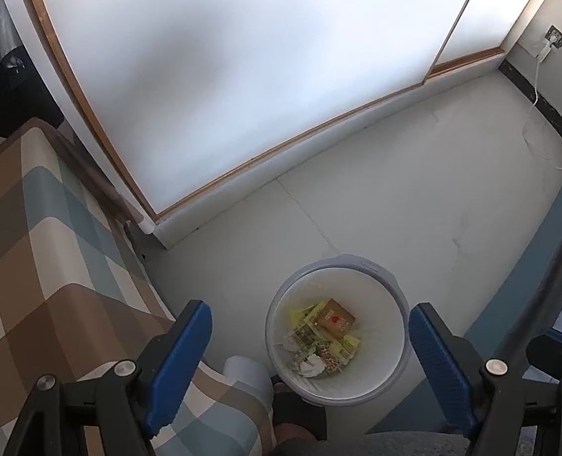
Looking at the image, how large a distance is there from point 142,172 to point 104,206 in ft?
0.245

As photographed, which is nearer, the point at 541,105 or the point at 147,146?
the point at 147,146

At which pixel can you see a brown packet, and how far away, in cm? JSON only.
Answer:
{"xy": [335, 318], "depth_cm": 53.8}

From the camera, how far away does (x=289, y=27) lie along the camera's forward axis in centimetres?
33.6

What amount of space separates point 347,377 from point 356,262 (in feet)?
0.629

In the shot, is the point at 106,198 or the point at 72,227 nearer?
the point at 72,227

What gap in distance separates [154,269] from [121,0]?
0.524 m

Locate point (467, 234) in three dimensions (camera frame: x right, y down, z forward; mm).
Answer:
(477, 18, 676)

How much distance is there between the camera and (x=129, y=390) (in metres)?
0.066

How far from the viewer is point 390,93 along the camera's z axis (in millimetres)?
674

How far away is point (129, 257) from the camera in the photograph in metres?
0.384

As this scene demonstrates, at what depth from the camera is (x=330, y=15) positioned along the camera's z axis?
0.348 m

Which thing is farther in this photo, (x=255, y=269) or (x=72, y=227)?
(x=255, y=269)

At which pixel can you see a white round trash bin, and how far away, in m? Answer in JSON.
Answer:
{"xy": [388, 287], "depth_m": 0.397}

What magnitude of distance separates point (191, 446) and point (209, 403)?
99 mm

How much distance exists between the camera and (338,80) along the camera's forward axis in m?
0.506

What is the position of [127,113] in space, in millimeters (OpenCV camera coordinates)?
(-181, -132, 303)

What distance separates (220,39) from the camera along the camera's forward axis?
0.297 meters

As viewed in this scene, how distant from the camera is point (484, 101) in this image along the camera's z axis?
35.20 inches
